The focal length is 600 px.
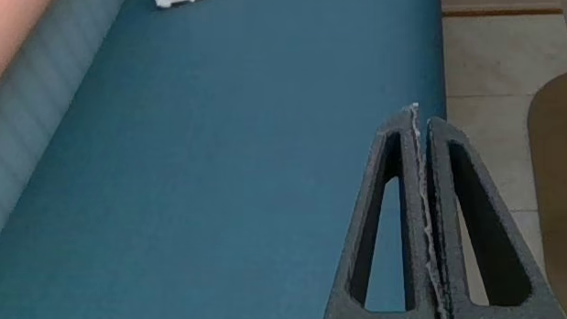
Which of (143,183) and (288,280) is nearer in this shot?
(288,280)

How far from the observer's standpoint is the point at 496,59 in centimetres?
135.6

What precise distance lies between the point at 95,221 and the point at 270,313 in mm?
226

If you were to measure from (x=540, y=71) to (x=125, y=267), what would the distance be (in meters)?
1.059

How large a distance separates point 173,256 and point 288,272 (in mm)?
118

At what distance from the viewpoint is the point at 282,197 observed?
0.632 metres

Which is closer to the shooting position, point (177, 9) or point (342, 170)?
point (342, 170)

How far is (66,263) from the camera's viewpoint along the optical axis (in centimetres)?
62.6

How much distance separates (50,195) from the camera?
0.692m

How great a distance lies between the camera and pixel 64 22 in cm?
79.6

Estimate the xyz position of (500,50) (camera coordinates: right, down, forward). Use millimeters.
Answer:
(518, -260, 1373)

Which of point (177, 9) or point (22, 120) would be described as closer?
point (22, 120)

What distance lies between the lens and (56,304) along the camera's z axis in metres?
0.596

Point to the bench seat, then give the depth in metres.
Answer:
(213, 185), 0.660 metres

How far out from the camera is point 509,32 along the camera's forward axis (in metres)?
1.406

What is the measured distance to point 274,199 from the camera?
2.075 ft

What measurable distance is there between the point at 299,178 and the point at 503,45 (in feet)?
3.086

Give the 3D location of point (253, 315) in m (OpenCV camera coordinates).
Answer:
(-0.025, 0.139, 0.547)
